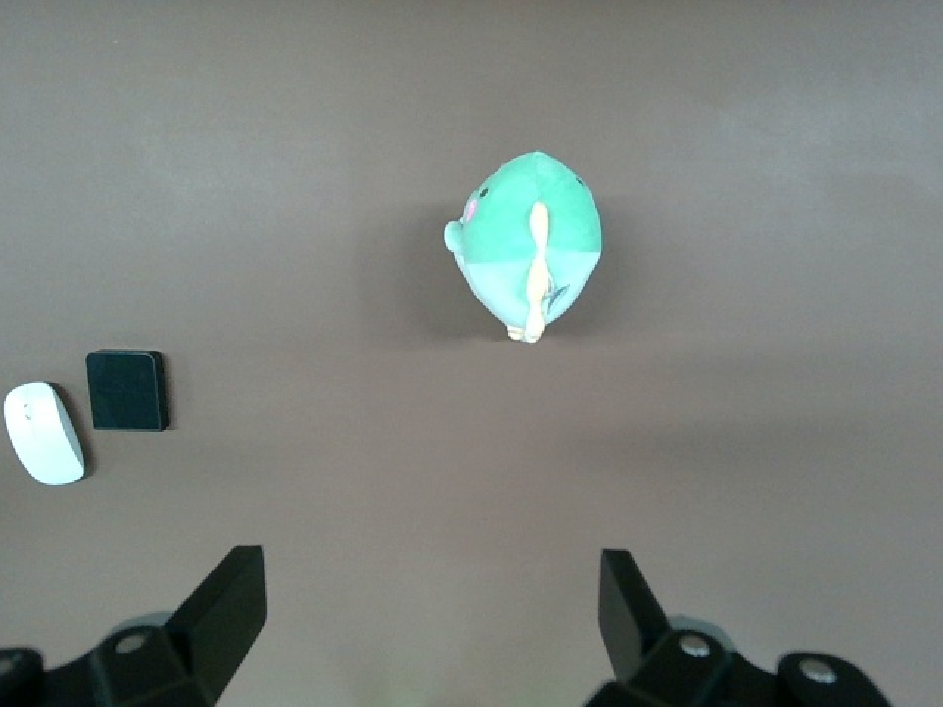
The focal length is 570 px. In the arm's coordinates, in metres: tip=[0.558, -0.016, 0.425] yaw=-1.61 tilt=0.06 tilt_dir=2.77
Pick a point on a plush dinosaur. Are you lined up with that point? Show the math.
Plush dinosaur: pixel (525, 242)
Going straight down, the gripper lands at: (468, 343)
Error right in the image ≈ 0.043 m
Error up in the image ≈ 0.097 m
Image right, in the arm's axes = (cos(yaw), sin(yaw)) = (cos(-1.61), sin(-1.61)) = (-0.039, -0.999)
Image up, in the arm's axes = (-sin(yaw), cos(yaw)) = (0.999, -0.039)
Move = error right * image right + error up * image up = 0.043 * (-0.039, -0.999) + 0.097 * (0.999, -0.039) = (0.095, -0.047) m
Target = tip + move = (0.558, -0.016) + (0.095, -0.047) = (0.653, -0.063) m
Distance to move = sqrt(0.095^2 + (-0.047)^2) = 0.106 m
Lined up (within 0.02 m)? 0.106 >= 0.02, so no
